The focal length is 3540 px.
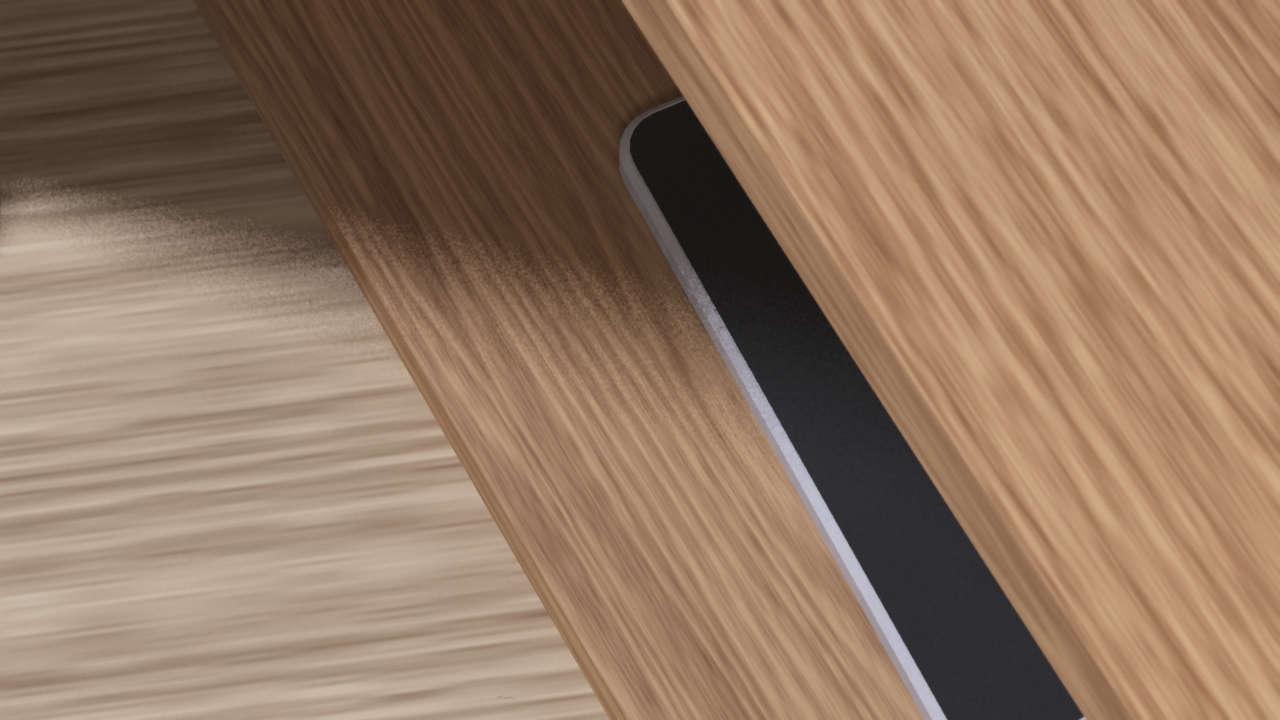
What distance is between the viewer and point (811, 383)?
2.201 ft

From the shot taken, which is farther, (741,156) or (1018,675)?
(1018,675)

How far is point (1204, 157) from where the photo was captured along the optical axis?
416mm

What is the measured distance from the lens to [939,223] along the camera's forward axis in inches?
16.21

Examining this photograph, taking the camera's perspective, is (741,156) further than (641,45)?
No

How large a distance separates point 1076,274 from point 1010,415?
0.020 m

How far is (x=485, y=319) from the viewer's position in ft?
2.250

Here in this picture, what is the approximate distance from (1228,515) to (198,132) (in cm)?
36.7

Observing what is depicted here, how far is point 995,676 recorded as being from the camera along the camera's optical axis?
0.644 m

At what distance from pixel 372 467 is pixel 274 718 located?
0.055 metres

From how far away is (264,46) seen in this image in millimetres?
714

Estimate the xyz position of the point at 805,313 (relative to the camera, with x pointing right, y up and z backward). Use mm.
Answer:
(32, 9, -678)

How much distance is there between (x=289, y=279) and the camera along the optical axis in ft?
2.316

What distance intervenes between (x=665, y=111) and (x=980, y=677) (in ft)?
0.436

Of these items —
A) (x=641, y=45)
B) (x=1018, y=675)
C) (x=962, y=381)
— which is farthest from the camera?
(x=641, y=45)

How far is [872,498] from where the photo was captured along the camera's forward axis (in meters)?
0.660

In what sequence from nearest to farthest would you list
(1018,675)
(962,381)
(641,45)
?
(962,381), (1018,675), (641,45)

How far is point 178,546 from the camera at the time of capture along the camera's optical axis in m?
0.679

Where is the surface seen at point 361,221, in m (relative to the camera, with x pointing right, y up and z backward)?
(-0.055, 0.027, -0.696)

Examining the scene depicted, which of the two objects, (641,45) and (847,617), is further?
(641,45)

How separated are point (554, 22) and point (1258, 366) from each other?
0.333 m

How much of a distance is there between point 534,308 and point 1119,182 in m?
0.283

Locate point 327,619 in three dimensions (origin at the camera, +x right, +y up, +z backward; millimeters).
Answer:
(-59, -49, -672)
